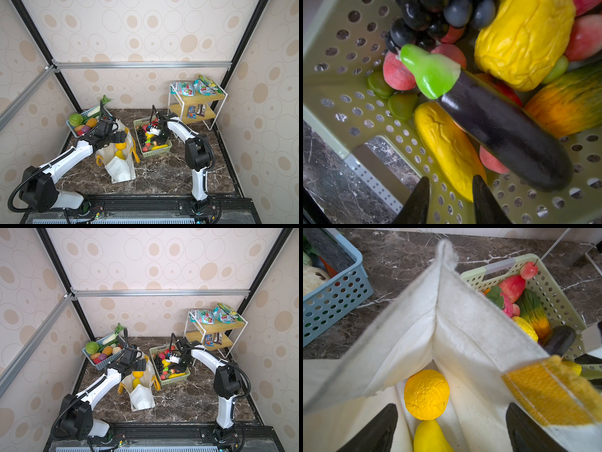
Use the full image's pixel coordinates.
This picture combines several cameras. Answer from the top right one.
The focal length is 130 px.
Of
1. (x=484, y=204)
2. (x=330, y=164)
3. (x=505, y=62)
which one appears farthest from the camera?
(x=330, y=164)

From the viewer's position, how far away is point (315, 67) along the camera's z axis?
96 millimetres

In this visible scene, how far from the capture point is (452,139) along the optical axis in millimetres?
132

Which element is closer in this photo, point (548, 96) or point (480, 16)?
point (480, 16)

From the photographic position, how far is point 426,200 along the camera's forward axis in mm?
85

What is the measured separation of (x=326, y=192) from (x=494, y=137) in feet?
1.00

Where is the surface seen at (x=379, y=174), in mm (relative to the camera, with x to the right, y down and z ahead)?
(-64, 51, 109)

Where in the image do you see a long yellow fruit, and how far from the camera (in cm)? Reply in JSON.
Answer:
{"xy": [446, 147], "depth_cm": 12.9}

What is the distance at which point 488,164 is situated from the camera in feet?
0.43

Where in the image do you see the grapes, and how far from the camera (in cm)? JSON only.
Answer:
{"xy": [438, 23], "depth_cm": 8.8}

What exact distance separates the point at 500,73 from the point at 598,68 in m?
0.09

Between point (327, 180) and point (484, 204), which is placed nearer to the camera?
point (484, 204)

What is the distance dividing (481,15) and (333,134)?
5.48 inches

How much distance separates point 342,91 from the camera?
121 millimetres

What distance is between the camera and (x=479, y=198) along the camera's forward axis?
7.2 centimetres

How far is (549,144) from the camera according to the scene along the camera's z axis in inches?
3.80

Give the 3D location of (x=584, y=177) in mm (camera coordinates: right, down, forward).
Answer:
(108, 50, 105)

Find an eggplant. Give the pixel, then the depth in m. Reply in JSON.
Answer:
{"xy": [504, 131], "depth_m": 0.092}

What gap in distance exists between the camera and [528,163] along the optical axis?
0.10 m

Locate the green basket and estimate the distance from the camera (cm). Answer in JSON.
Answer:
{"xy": [329, 108], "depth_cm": 10.6}

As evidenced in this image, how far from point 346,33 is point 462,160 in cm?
14.2
